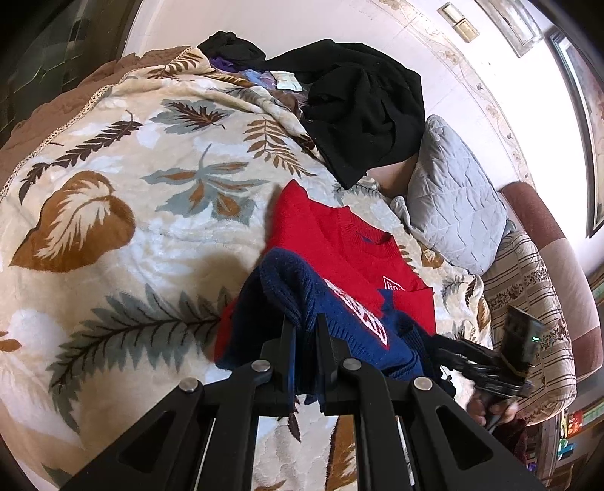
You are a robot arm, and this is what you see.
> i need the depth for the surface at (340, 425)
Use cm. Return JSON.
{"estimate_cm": 20.6}
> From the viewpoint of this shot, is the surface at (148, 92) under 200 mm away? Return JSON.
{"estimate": false}
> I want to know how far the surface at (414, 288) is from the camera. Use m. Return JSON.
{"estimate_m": 0.425}
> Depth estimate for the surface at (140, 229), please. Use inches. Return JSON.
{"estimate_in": 7.3}
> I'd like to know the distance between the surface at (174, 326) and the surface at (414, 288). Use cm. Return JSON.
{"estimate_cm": 42.2}
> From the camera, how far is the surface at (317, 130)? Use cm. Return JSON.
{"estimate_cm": 45.0}
